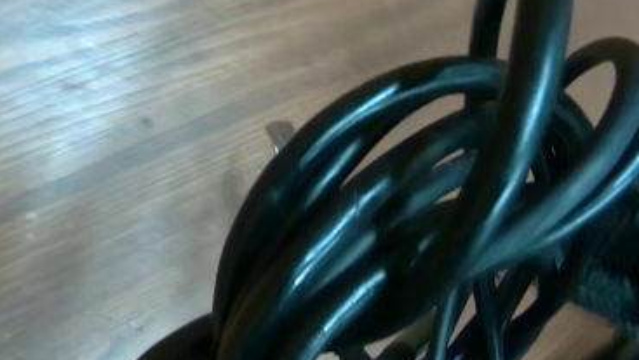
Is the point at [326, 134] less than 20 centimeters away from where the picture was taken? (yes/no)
yes
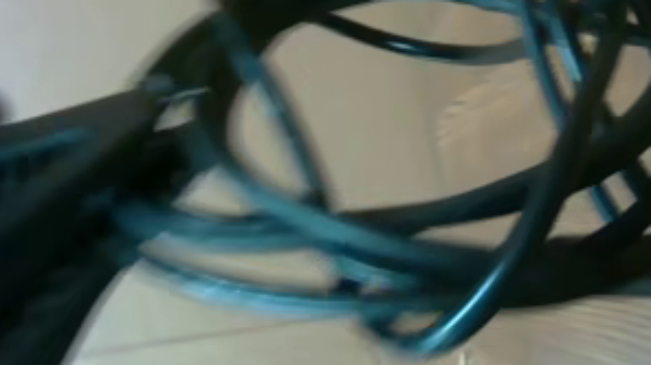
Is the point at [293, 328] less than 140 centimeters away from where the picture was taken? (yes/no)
yes
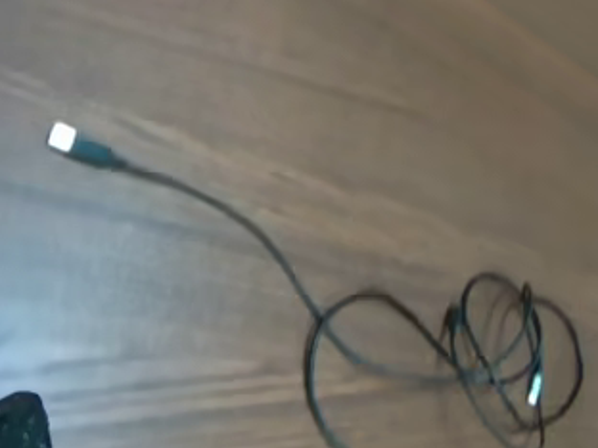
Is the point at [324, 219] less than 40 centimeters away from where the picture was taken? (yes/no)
no
